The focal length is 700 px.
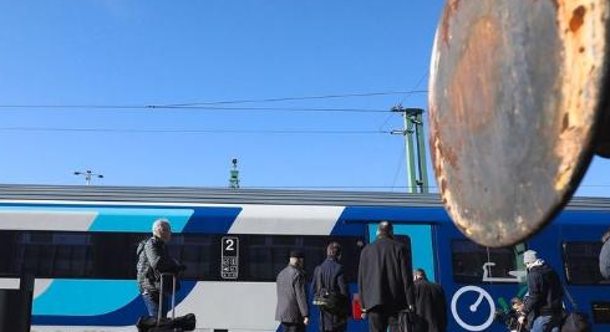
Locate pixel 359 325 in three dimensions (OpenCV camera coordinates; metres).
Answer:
(0.86, 2.60, 11.45)

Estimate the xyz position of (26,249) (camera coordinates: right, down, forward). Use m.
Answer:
(-4.55, 1.37, 11.02)

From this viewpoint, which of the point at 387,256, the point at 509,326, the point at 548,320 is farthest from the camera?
the point at 509,326

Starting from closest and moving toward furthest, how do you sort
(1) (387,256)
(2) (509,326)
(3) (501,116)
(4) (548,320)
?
(3) (501,116) < (1) (387,256) < (4) (548,320) < (2) (509,326)

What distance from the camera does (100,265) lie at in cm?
1105

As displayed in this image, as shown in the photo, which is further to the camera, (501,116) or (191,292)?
(191,292)

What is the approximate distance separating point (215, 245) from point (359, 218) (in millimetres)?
2476

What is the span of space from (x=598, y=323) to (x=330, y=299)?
5.70m

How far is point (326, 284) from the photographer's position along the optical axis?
28.1ft

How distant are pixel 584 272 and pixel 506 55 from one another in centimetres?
1151

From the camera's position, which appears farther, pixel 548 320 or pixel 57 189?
pixel 57 189

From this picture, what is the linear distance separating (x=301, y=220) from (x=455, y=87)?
10.1m

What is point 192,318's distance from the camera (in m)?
6.62

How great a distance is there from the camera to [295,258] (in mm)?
8674

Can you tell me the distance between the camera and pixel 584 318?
9.04 metres

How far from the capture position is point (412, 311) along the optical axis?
9.20 metres

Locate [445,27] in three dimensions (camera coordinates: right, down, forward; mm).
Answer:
(359, -357, 1843)

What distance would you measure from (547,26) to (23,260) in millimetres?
10963

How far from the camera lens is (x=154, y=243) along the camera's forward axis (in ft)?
22.6

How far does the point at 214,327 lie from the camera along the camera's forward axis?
11035 millimetres

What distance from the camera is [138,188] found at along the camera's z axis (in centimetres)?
1195

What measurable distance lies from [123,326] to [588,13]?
1036 centimetres

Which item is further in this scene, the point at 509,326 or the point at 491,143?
the point at 509,326
